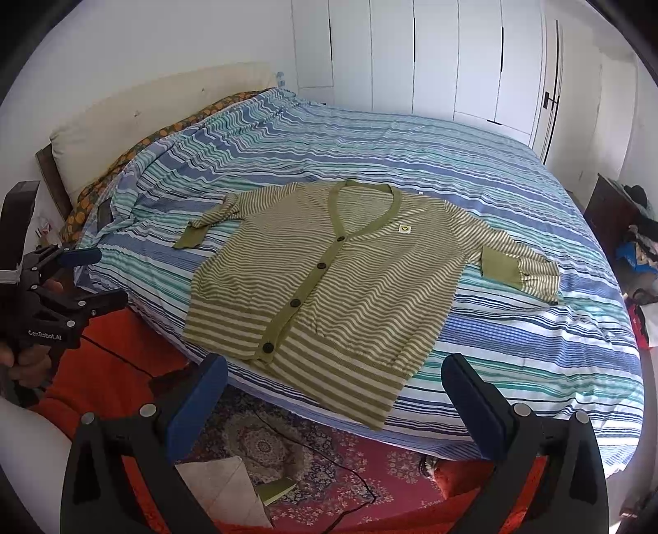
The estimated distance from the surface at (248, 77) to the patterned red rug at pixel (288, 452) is 196.4 centimetres.
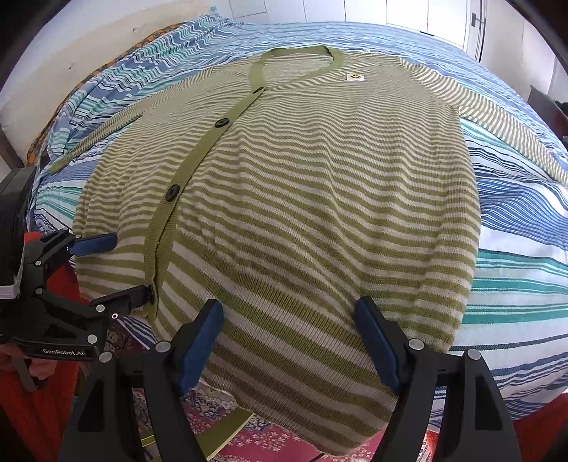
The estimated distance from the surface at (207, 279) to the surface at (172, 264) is 3.0 centimetres.
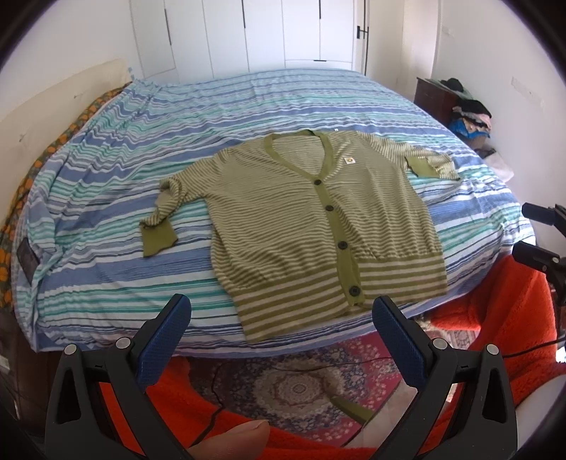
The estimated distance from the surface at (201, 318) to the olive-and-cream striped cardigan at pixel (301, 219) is 22.7 centimetres.
